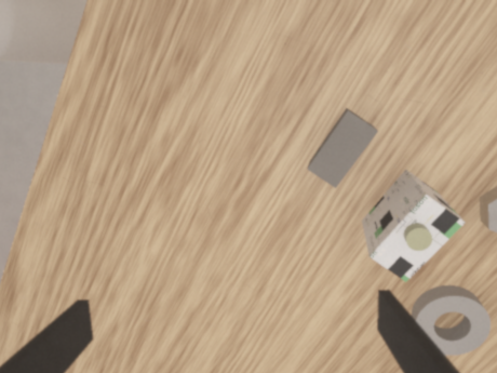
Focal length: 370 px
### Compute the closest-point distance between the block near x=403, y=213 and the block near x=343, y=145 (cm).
Roughly 4 centimeters.

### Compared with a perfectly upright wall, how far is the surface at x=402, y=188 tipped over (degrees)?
Roughly 0°.

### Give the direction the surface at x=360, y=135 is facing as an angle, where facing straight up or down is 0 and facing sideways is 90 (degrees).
Roughly 0°.

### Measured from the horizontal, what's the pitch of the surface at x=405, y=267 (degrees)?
Roughly 0°.

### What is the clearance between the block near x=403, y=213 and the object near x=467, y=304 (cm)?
Roughly 6 centimeters.

